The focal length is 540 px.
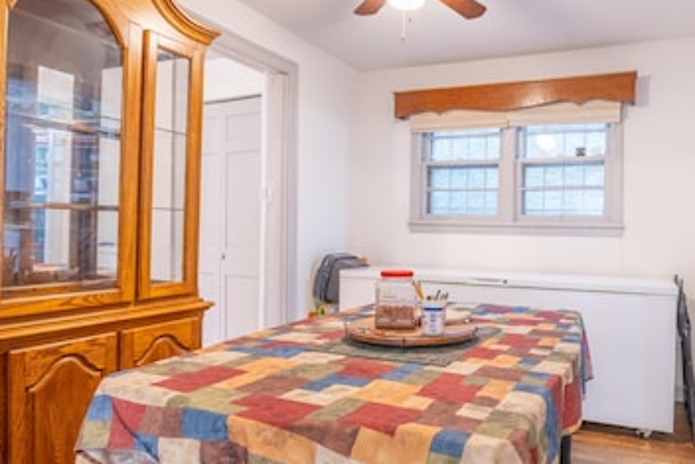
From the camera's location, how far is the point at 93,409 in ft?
4.61

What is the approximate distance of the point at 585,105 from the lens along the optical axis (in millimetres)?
3636

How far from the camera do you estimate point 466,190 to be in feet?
13.9

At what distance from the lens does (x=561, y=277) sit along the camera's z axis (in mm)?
3436

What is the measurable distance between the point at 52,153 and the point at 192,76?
69cm

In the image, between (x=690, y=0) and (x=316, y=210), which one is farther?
(x=316, y=210)

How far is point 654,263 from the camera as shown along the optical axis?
3.43m

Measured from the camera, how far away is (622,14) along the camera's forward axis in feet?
10.0

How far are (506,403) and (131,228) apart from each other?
5.73 feet

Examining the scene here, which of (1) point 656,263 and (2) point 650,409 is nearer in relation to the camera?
(2) point 650,409

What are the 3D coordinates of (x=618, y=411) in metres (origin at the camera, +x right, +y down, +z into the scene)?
(1.60, 1.06, 2.95)

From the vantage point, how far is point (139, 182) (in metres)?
2.37

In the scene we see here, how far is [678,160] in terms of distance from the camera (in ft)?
11.0

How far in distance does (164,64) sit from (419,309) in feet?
5.16

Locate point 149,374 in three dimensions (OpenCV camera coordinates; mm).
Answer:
(-480, 357, 1442)

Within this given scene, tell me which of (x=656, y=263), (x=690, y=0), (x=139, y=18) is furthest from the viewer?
(x=656, y=263)

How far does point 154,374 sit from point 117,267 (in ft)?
3.32

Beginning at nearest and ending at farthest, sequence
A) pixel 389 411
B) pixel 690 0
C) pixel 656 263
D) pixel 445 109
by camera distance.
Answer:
pixel 389 411 → pixel 690 0 → pixel 656 263 → pixel 445 109

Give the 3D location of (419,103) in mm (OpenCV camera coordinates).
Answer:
(596, -1014, 4248)

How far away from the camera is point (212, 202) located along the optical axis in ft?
15.4

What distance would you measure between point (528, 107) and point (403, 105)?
1001 mm

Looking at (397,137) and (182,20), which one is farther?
(397,137)

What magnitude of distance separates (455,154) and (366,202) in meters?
0.85
